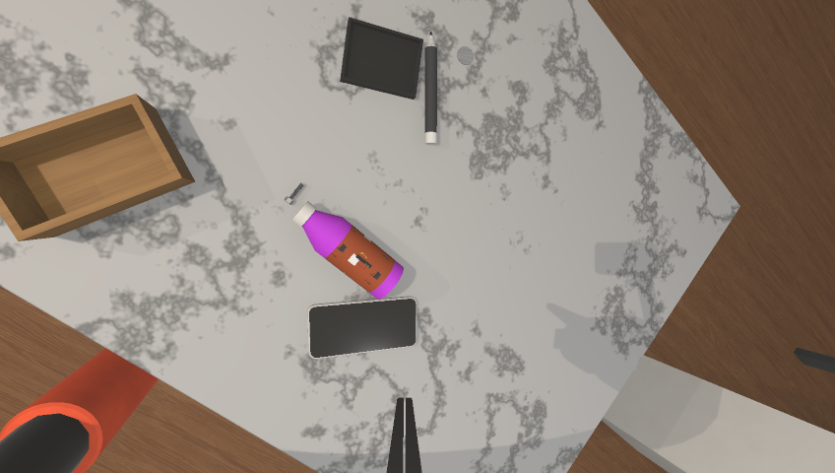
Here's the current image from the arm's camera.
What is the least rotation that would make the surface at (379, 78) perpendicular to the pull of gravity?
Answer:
0 deg
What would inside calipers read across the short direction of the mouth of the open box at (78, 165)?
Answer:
7 centimetres
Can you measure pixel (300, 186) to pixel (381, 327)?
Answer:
21 centimetres
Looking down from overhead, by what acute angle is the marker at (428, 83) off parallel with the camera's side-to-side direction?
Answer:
90 deg
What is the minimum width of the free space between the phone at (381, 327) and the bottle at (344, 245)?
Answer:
1 centimetre
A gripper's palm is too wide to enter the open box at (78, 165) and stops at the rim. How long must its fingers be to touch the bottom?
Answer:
5 centimetres
